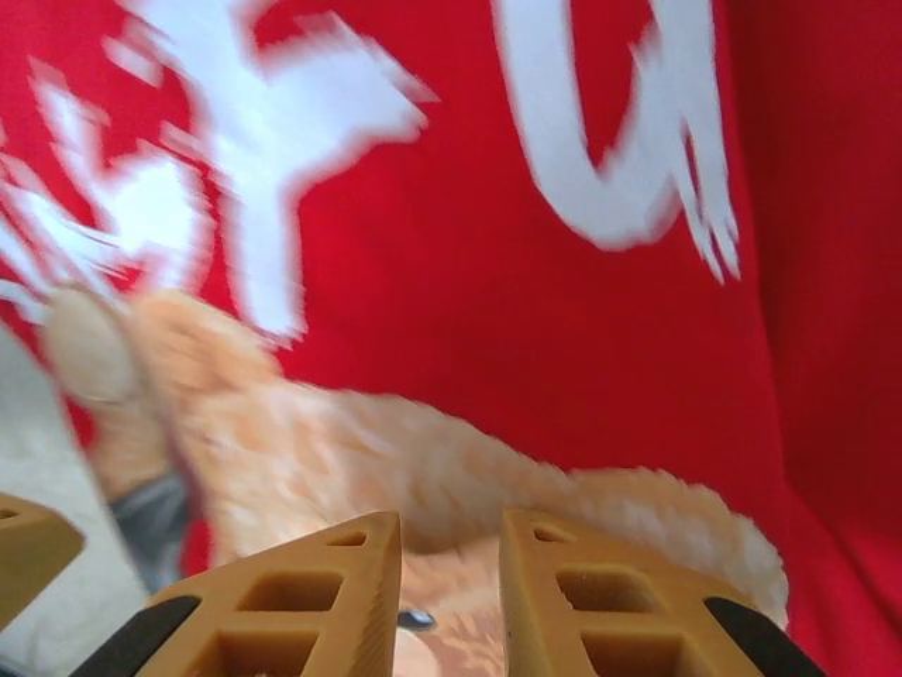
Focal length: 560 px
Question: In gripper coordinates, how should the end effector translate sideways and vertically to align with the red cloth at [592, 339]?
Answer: 2.1 centimetres right; 3.5 centimetres up.

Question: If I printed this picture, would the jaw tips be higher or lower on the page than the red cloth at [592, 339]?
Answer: Lower.

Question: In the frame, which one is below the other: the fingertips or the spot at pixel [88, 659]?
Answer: The spot at pixel [88, 659].

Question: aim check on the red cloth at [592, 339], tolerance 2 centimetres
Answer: No.

